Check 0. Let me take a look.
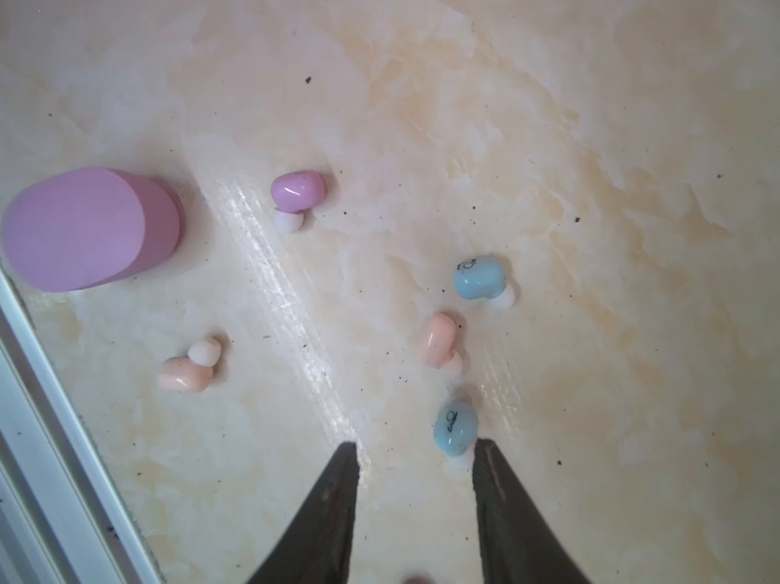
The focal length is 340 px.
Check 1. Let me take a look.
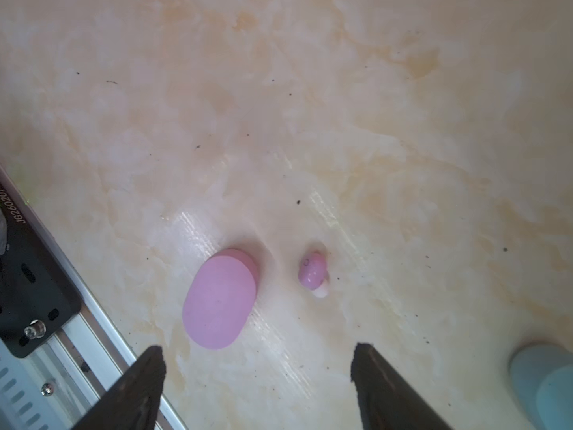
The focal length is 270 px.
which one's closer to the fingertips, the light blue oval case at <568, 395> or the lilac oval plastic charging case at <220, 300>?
The lilac oval plastic charging case
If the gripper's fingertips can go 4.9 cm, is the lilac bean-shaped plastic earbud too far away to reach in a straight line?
Yes
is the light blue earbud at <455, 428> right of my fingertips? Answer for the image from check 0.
Yes
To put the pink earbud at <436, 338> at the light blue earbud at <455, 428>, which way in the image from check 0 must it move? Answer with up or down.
Down
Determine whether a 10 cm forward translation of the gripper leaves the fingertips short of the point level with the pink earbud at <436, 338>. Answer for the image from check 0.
No
